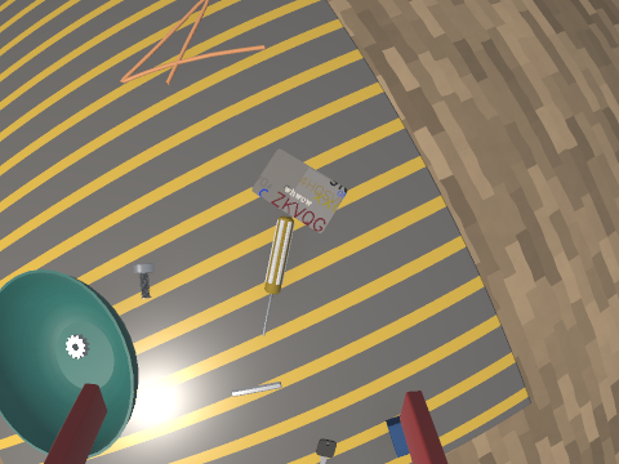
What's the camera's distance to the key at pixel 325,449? 401 mm
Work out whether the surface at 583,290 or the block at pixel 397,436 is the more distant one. The surface at 583,290
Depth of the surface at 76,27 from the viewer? 459 mm
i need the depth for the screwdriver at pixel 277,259 408 mm
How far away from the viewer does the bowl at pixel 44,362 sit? 408 mm
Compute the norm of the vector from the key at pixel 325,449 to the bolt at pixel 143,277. 262 mm
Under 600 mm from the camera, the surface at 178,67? Yep
